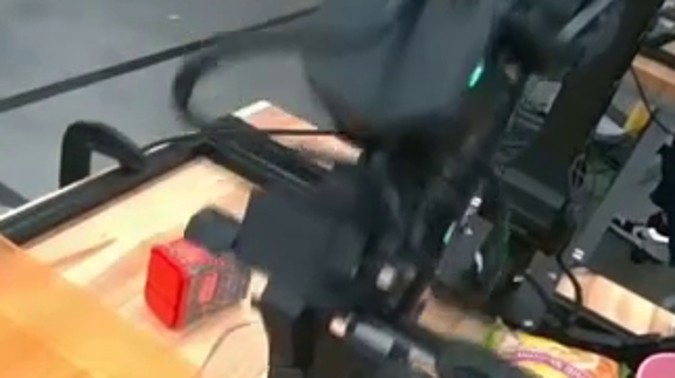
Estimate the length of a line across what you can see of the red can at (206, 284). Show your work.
Physical size ≈ 9.1 cm
Edges: (145, 284), (247, 284)
Size in the image = 247 − 145 = 102 px
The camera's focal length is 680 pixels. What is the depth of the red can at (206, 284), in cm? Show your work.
Depth = focal length × physical size ÷ size in the image = 680 × 9.1 ÷ 102 = 60.7 cm
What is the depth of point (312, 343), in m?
0.316
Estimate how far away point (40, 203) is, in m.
0.636
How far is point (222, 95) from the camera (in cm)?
305.6
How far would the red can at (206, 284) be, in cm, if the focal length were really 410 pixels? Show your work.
Depth = focal length × physical size ÷ size in the image = 410 × 9.1 ÷ 102 = 36.6 cm
